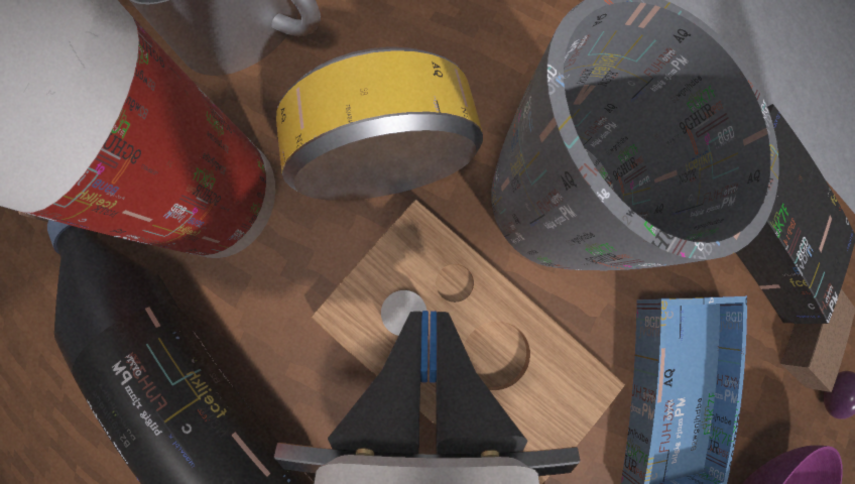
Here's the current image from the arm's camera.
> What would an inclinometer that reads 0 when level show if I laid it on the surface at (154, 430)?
20°.
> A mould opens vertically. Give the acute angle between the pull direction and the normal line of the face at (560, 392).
0°.
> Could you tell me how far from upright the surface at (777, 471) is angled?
15°.
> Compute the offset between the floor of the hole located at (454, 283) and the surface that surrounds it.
3 mm.
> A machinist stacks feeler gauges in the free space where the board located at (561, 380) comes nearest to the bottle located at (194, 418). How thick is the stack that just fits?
53 mm.
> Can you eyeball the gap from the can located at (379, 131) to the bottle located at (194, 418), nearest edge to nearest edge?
83 mm.
